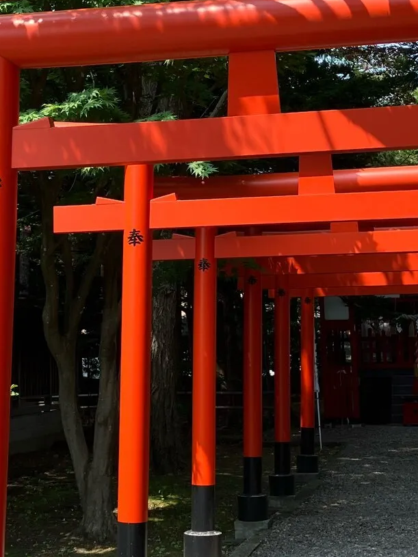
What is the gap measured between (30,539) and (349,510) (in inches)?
175

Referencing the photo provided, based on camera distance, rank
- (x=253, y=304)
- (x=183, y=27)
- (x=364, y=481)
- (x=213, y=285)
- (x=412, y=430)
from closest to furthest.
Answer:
(x=183, y=27) → (x=213, y=285) → (x=253, y=304) → (x=364, y=481) → (x=412, y=430)

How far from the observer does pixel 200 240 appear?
10.2m

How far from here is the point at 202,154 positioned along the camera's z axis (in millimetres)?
6268

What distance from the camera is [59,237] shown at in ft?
38.5

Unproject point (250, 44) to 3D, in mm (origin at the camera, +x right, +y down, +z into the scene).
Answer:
(228, -1303, 5588)

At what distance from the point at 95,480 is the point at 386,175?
5.28 meters

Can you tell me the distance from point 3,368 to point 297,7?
245cm

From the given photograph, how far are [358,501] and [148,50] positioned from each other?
1065cm

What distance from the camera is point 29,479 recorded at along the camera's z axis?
16.3 m

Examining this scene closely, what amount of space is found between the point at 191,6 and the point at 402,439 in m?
18.8

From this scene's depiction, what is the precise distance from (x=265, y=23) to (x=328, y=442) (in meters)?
18.1

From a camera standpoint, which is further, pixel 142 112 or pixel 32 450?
pixel 32 450

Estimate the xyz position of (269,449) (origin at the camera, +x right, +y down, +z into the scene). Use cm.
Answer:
(129, 363, 2211)

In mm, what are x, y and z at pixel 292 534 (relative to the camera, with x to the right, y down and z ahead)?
(999, 3072, 12527)

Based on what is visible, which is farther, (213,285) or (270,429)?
(270,429)

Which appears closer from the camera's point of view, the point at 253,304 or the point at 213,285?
the point at 213,285

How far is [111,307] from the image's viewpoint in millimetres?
12284

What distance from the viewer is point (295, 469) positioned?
17.9 meters

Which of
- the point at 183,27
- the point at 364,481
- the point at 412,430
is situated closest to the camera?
the point at 183,27

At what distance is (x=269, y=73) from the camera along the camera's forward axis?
600 cm

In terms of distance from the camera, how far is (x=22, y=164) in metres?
5.65

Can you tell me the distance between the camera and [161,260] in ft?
36.8
